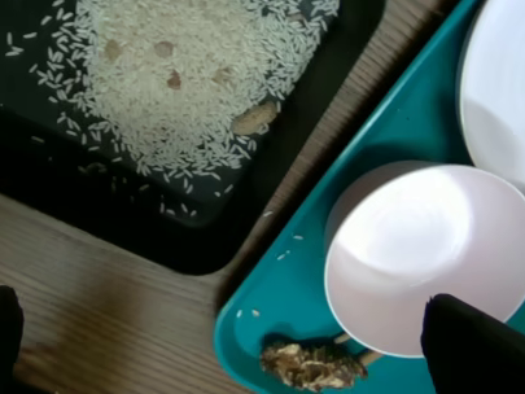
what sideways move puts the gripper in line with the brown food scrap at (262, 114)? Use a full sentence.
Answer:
The side offset from the fingertips to the brown food scrap at (262, 114) works out to 2.2 cm to the right.
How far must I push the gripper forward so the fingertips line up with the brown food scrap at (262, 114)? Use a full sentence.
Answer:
Along the tool axis, the brown food scrap at (262, 114) sits beyond the tool tip by 15.7 cm.
